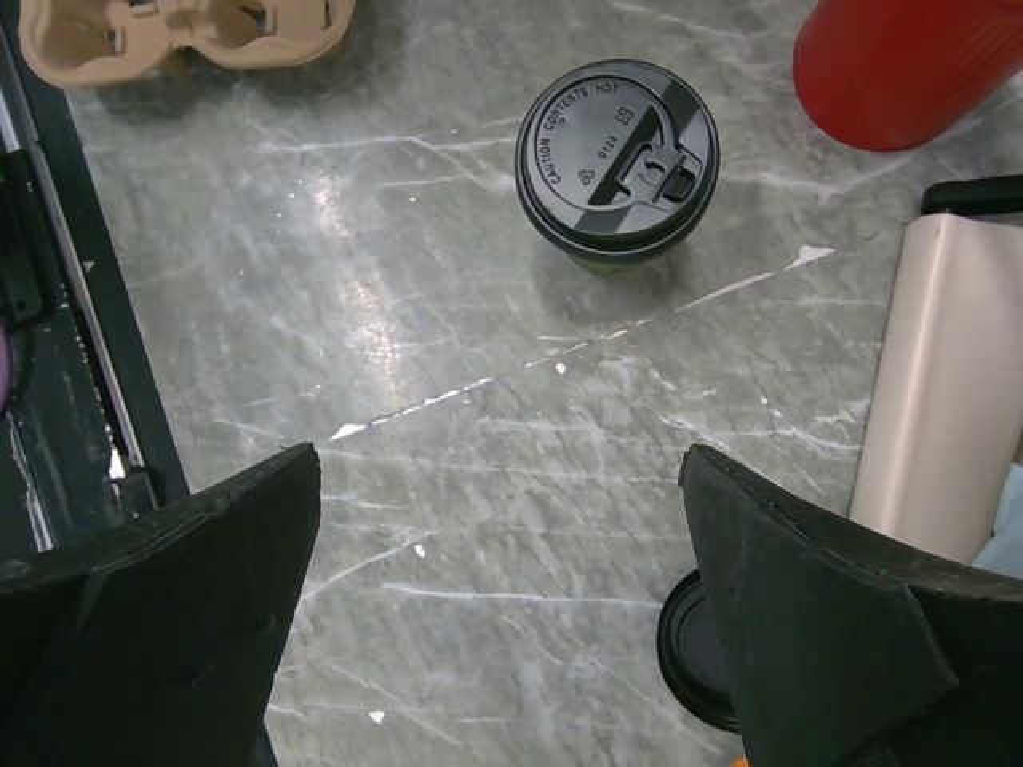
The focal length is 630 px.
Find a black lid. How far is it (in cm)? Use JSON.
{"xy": [616, 152], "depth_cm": 27.0}
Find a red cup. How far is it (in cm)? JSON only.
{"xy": [886, 71], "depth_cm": 30.4}
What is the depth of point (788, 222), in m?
0.374
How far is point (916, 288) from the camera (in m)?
0.345
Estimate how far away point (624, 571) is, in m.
0.376
